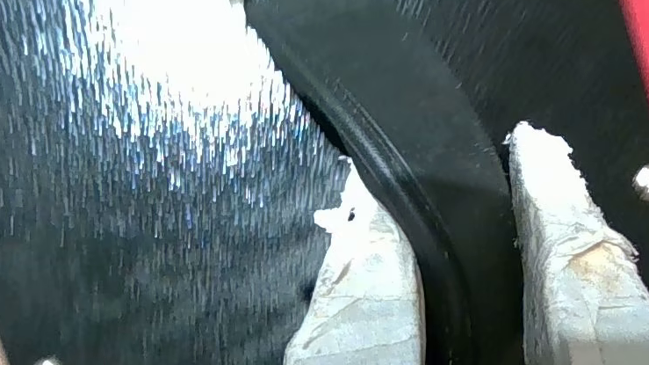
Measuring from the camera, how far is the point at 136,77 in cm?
14.4

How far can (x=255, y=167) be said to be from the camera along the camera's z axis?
0.149 m

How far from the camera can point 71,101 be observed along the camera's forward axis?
0.144 meters

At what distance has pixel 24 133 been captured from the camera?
0.474ft

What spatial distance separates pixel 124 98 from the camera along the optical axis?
0.144 meters

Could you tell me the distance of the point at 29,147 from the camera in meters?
0.145

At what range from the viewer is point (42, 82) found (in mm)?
143

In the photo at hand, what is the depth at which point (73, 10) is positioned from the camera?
0.146 meters

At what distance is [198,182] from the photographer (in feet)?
0.486
